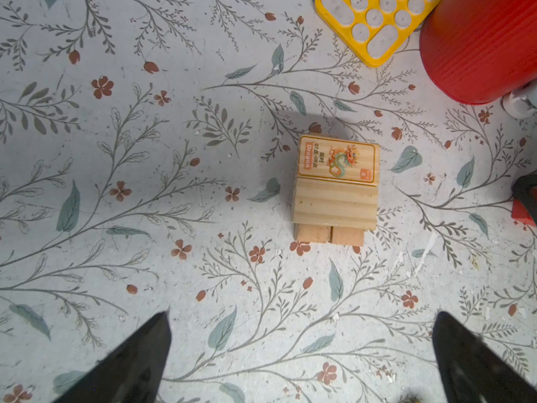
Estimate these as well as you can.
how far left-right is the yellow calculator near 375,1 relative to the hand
Something like 7.3cm right.
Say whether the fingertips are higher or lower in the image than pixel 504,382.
In the image, the fingertips appear higher than pixel 504,382.
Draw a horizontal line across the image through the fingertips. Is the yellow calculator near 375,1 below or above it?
In the image, the yellow calculator near 375,1 is above the fingertips.
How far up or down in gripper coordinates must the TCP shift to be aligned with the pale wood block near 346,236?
Move the gripper 3.9cm down.
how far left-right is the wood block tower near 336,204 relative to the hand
Something like 2.7cm right.
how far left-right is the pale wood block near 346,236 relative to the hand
Something like 3.6cm right.
